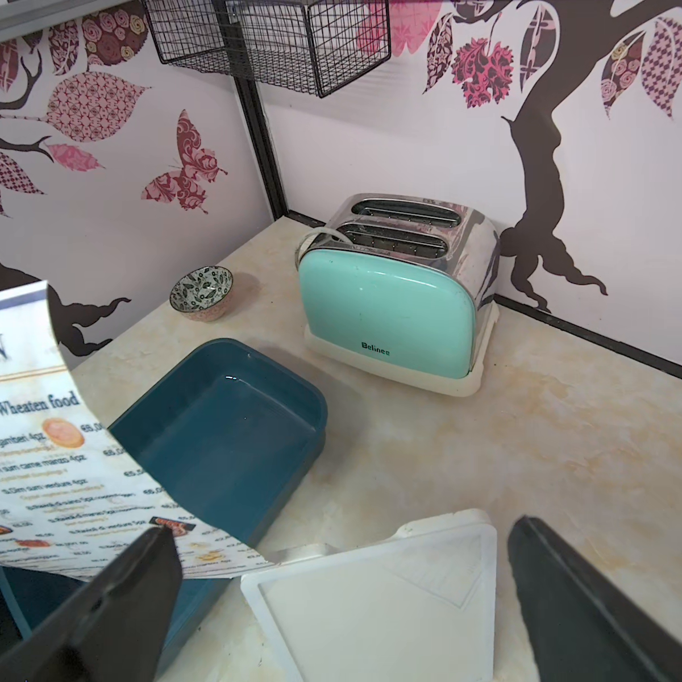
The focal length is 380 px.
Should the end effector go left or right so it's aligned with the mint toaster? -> right
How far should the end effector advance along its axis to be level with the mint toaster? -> 36.9 cm
